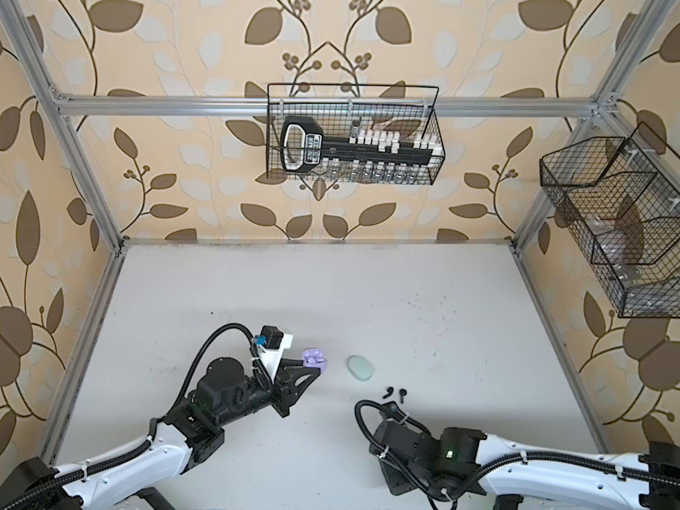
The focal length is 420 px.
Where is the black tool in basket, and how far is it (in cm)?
(304, 145), 84.8 cm
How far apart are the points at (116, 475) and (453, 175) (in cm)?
99.3
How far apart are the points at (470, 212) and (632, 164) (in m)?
0.397
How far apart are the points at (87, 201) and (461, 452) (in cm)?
104.6
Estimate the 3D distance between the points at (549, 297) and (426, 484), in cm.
78.6
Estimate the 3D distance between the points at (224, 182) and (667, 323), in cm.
98.3
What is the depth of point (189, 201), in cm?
115.2
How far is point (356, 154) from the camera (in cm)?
85.9
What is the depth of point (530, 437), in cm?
87.1
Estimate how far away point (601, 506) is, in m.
0.466
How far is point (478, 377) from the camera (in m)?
0.956
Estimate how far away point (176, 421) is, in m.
0.625
